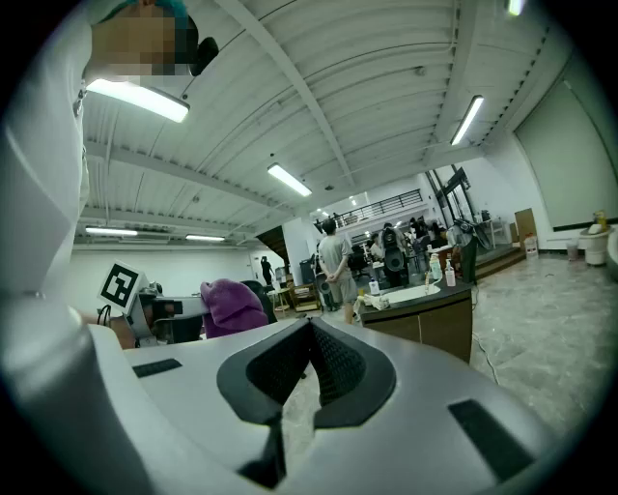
Depth-wise, point <304, 240> or the cabinet near <429, 325>: which comes first?
the cabinet near <429, 325>
Depth-wise, point <263, 214> or point <228, 126>: which comes first?
point <228, 126>
Depth-wise, point <250, 248> or point <241, 303>: which comes first?
point <241, 303>
